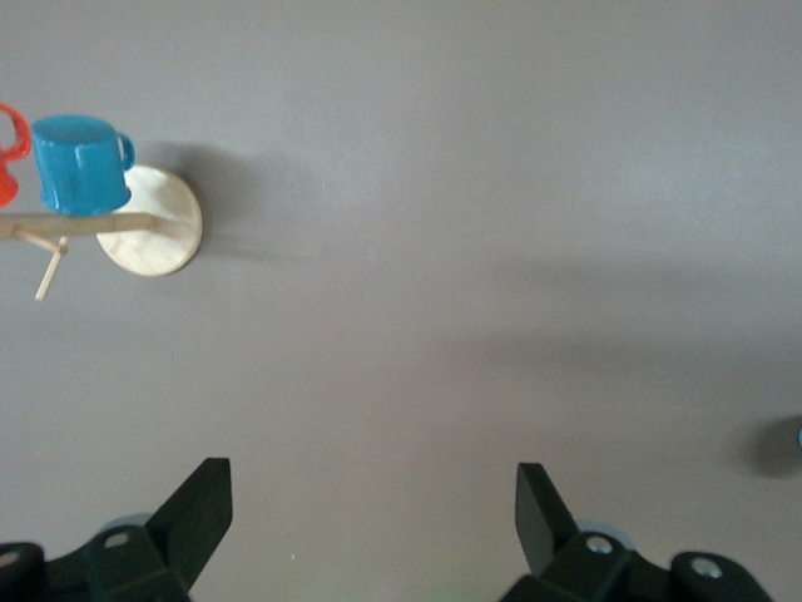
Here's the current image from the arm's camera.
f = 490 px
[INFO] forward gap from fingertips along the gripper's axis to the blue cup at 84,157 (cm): 28
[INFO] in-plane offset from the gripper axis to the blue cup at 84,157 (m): 0.27 left, 0.17 up
